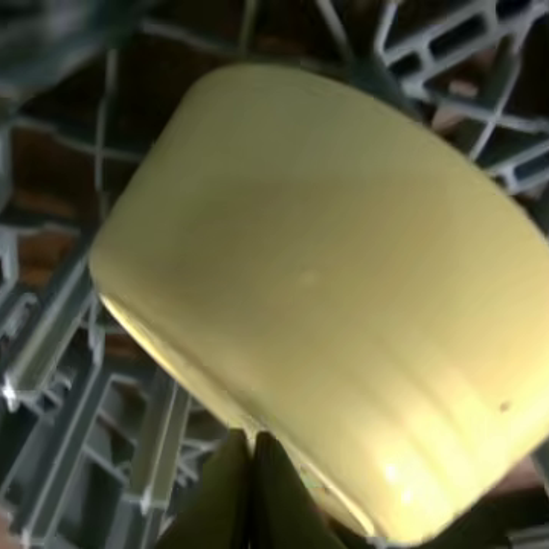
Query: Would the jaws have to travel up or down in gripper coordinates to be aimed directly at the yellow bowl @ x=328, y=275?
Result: up
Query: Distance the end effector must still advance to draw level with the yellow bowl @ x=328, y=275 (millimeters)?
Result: approximately 10 mm
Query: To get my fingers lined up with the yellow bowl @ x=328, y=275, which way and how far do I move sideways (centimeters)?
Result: right by 1.5 cm
